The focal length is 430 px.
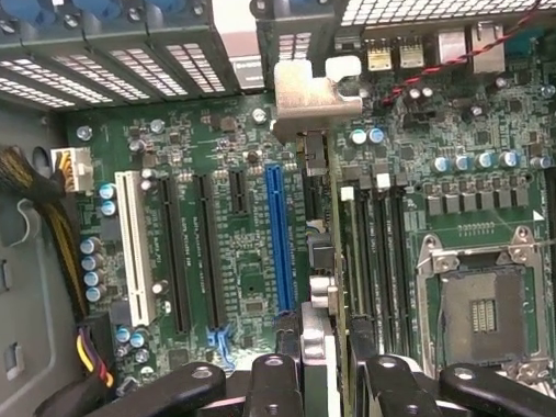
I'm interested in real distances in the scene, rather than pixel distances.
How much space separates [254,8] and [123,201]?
13.9 centimetres

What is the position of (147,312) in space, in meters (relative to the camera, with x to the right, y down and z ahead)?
(-0.072, 0.057, 0.241)

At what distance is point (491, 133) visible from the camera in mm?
247

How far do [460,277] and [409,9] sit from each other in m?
0.150

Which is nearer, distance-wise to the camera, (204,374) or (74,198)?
(204,374)

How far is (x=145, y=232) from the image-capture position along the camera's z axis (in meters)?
0.250

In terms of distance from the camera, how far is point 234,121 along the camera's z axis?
24.7 centimetres

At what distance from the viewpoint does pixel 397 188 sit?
0.236m

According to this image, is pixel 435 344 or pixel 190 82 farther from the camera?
pixel 435 344

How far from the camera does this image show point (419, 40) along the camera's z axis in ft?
0.743

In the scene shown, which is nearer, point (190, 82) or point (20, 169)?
point (20, 169)

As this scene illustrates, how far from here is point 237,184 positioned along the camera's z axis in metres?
0.241

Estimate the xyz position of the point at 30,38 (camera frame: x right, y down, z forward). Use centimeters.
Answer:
(-8.0, -5.5, 14.0)

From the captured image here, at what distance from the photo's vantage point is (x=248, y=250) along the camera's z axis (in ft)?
0.826

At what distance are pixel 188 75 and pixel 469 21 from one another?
0.467ft

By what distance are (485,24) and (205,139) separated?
0.530ft

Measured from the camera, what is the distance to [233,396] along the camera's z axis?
0.328ft

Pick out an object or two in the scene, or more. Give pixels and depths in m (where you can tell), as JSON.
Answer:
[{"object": "motherboard", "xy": [219, 260], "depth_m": 0.252}, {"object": "gpu", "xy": [318, 260]}]
